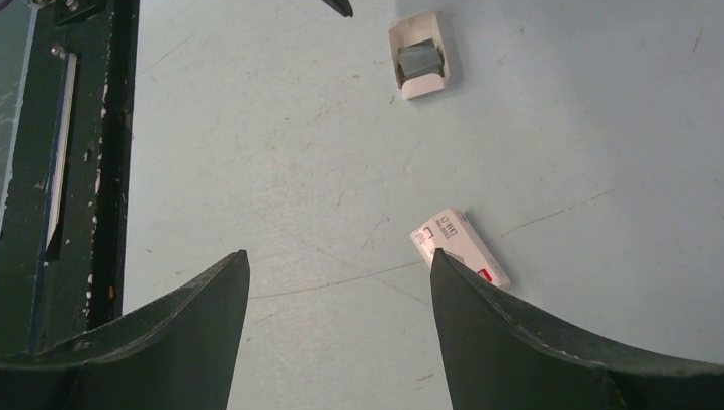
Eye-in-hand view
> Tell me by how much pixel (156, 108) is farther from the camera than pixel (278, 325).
10.2 cm
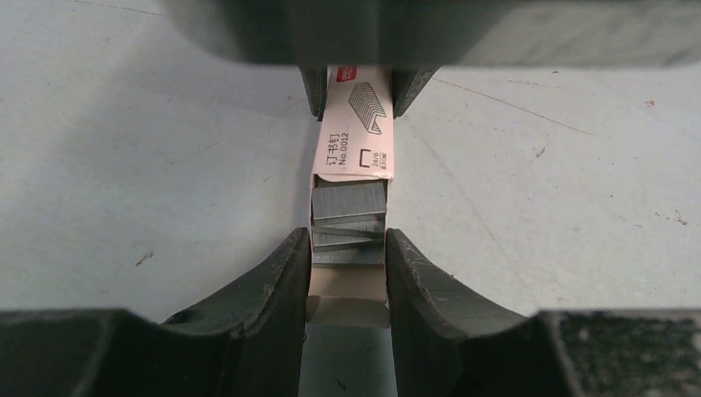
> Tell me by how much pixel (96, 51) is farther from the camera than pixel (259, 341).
12.7 cm
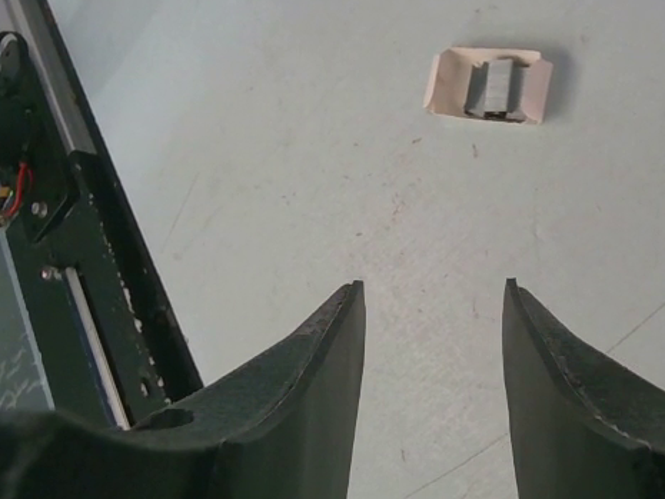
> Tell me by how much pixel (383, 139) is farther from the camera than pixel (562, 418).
27.6 cm
